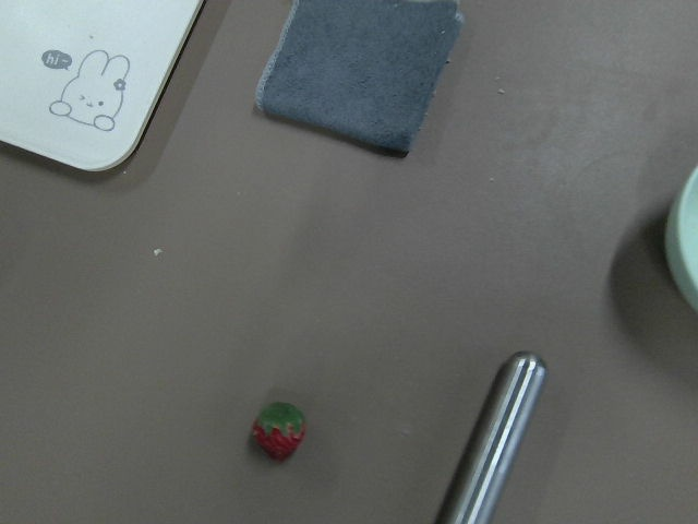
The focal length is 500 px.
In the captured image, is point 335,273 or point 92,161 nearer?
point 335,273

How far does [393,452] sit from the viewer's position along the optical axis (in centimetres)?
32.4

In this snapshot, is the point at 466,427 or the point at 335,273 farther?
the point at 335,273

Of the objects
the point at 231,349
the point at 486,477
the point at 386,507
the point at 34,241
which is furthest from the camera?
the point at 34,241

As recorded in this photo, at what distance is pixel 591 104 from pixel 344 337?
0.787 ft

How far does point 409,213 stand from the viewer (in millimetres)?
355

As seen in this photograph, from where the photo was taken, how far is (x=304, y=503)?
0.32m

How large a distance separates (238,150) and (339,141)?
3.01 inches

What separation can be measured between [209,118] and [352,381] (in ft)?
0.73

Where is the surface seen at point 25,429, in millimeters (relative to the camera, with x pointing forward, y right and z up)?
(351, -227, -118)

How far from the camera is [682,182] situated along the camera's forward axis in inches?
13.37

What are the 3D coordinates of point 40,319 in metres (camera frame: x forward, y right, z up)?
(0.367, -0.225, -0.043)

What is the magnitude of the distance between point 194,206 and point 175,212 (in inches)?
0.60

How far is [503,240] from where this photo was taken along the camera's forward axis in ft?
1.13

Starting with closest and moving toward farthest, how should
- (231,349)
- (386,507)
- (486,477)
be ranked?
(486,477), (386,507), (231,349)

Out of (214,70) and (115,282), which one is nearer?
(115,282)

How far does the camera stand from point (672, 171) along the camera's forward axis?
34.2 centimetres

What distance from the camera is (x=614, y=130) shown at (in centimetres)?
35.2

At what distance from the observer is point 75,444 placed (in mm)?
346

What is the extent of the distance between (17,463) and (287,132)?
30.0 cm

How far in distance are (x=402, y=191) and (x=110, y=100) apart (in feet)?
0.79

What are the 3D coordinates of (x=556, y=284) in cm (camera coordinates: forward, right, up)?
(33.5, 13.7, -1.6)

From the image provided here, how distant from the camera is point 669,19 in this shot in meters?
0.36
